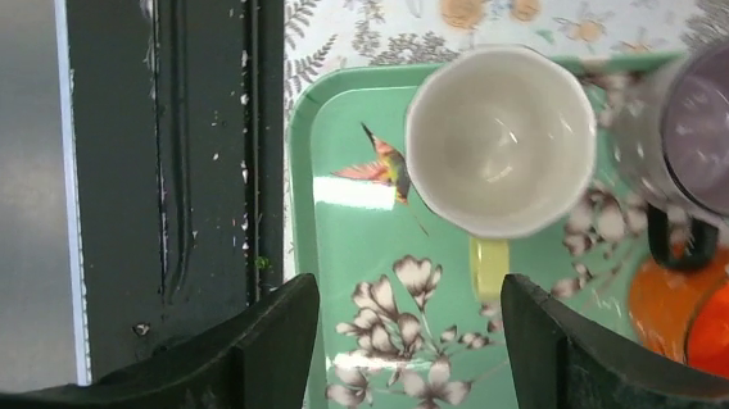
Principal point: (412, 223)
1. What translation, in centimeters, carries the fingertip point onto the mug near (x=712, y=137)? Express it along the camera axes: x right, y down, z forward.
(19.0, -7.3, 16.2)
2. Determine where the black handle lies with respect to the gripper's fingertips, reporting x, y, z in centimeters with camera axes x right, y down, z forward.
(15.0, -0.7, 10.5)
